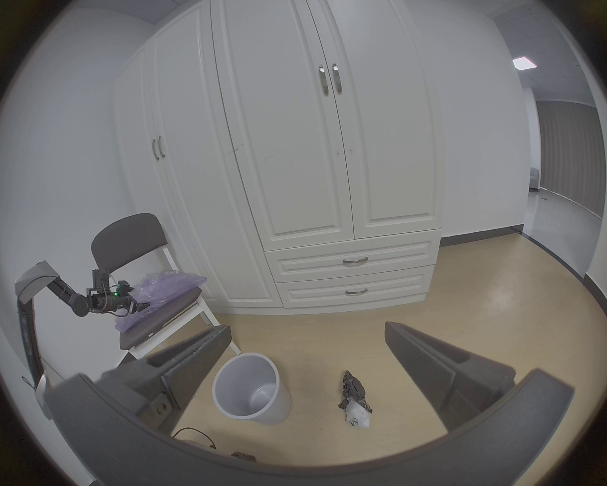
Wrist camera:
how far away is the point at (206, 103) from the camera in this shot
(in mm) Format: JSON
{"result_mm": 472}
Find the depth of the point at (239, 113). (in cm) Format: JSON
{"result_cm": 49.0}
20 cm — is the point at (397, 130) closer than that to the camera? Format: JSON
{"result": false}
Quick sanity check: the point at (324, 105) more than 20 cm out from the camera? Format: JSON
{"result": true}
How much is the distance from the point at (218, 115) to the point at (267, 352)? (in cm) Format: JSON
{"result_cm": 107.1}
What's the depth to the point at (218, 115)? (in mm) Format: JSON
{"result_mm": 495}
